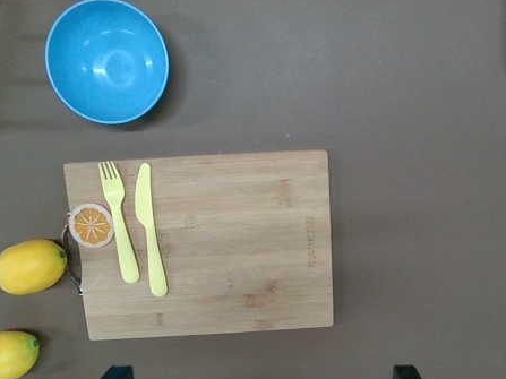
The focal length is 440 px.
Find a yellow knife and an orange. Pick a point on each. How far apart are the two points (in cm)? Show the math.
Yellow knife: pixel (144, 194), depth ~ 55.3 cm
Orange: pixel (91, 221), depth ~ 55.5 cm
Difference in the image plane ~ 7.7 cm
Depth difference = 55.5 - 55.3 = 0.2 cm
Distance = sqrt(difference in the image plane**2 + depth difference**2) = sqrt(7.7**2 + 0.2**2) = 7.7 cm
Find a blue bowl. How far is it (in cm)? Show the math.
Pixel: (105, 52)
Edge pixels: (45, 61), (168, 61)
Size in the image = 168 - 45 = 123 px
True size ~ 13.3 cm
Depth = focal length * true size / size in the image = 440 * 13.3 / 123 = 47.6 cm
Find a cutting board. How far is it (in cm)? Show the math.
Pixel: (245, 222)
Edge pixels: (79, 251), (329, 238)
Size in the image = sqrt((329 - 79)**2 + (251 - 238)**2) = 250 px
True size ~ 32.4 cm
Depth = focal length * true size / size in the image = 440 * 32.4 / 250 = 57.0 cm
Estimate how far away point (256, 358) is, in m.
0.613
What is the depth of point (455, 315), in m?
0.612
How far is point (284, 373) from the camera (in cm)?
61.9
